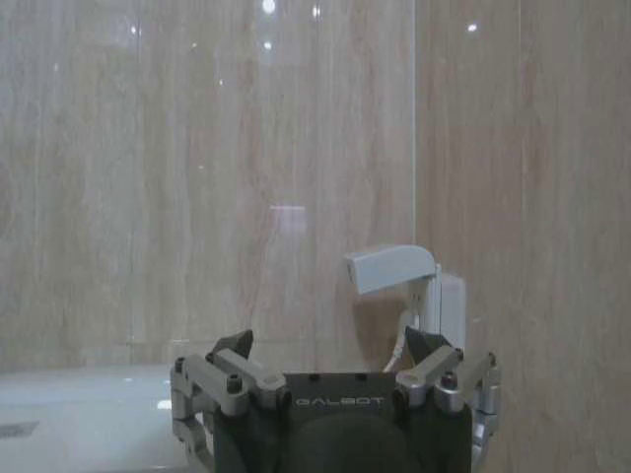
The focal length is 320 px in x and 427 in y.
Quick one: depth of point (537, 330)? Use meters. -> It's about 0.31 m away.
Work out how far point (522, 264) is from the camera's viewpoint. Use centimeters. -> Around 33 cm.
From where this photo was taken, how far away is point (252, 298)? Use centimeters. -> Roughly 47 cm.
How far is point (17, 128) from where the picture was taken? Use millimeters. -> It's about 458 mm away.
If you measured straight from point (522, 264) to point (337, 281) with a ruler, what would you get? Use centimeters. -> I'd say 24 cm.
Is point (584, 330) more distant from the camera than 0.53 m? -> nope
